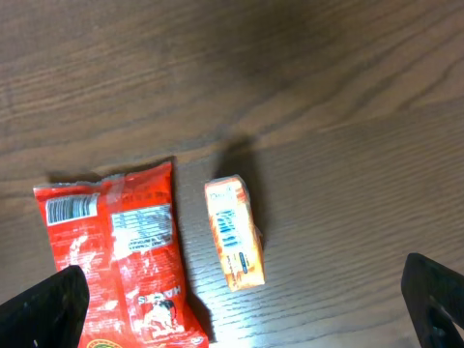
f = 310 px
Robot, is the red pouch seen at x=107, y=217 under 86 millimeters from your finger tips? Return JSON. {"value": false}
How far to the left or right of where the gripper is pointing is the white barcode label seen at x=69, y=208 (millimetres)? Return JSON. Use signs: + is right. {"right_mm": -127}
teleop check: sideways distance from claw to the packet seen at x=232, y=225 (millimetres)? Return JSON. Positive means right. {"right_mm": -4}
